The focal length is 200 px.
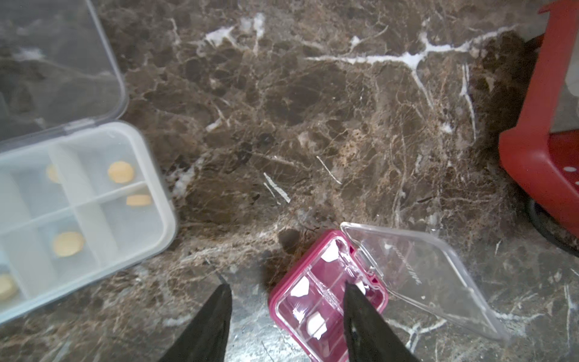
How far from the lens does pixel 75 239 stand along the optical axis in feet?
0.337

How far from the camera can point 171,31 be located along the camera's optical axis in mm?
124

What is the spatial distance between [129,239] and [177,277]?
0.037 m

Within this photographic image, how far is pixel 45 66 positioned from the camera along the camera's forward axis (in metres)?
0.107

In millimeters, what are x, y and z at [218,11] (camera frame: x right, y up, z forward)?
(-45, 104, 133)

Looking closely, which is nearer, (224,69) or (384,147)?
(224,69)

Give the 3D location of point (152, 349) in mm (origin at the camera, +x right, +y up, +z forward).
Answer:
(-78, -92, 118)

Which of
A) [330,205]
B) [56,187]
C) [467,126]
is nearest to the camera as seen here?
[56,187]

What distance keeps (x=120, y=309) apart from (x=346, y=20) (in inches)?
9.36

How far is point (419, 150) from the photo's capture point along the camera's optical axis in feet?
0.587

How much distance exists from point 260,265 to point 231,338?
0.046 metres

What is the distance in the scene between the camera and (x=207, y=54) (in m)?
0.130

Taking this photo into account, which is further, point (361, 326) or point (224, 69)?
point (224, 69)

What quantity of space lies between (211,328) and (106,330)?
0.291 ft

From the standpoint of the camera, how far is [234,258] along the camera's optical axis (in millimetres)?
132

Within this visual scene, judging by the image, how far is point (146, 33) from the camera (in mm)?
120

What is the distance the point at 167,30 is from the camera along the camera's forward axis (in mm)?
124
